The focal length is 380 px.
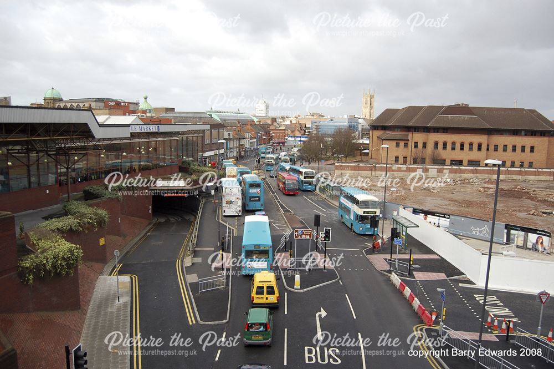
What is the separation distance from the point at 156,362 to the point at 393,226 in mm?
21025

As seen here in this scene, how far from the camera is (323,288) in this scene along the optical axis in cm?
2086

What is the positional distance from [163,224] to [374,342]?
2776cm

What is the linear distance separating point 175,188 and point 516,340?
108 ft

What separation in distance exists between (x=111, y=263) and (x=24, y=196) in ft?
26.8

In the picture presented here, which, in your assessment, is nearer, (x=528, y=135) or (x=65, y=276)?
(x=65, y=276)

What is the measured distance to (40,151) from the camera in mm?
26078

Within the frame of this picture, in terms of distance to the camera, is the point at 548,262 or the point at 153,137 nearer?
the point at 548,262

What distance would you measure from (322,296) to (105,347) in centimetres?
1034

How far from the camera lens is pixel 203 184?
44.3 meters

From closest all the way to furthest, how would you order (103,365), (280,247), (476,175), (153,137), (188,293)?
(103,365) < (188,293) < (280,247) < (153,137) < (476,175)

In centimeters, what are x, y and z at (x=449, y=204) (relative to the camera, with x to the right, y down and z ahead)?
(2228, 258, 4953)

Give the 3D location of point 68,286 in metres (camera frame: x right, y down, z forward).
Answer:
(-9.30, 4.56, 17.09)

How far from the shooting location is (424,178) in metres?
71.2

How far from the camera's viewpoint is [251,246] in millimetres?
21922

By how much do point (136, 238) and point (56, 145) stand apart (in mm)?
9422

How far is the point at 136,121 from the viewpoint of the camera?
4625 cm

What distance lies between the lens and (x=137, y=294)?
19922mm

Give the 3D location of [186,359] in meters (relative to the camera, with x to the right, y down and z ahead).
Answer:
(-3.37, 6.52, 14.25)

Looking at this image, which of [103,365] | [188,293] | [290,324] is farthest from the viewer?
[188,293]

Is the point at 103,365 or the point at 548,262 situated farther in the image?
the point at 548,262

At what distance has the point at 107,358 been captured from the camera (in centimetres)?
1435

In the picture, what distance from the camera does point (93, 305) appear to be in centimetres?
1859
